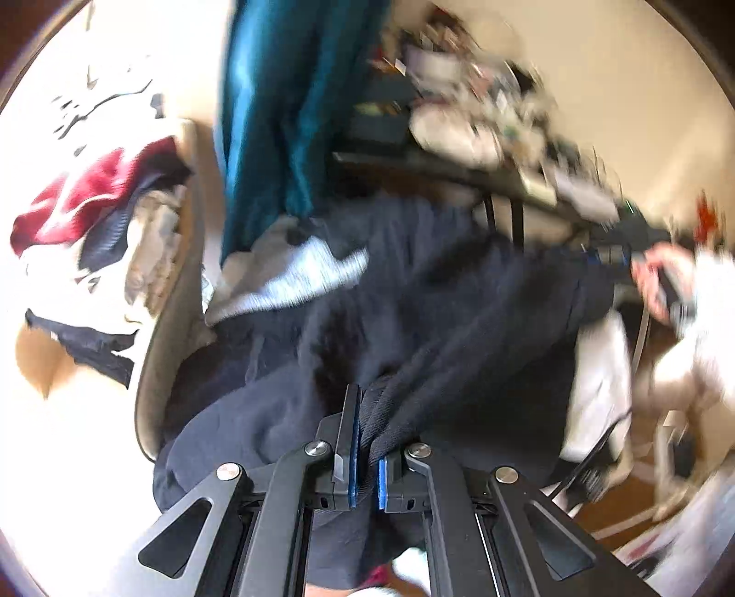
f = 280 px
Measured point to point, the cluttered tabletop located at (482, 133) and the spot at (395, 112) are 0.19 m apart.
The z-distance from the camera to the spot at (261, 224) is 0.44 m.
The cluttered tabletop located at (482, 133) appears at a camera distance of 0.46 m.
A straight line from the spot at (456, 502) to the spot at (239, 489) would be 0.05 m long.
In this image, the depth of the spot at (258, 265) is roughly 0.39 m.
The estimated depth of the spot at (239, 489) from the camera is 0.06 m.
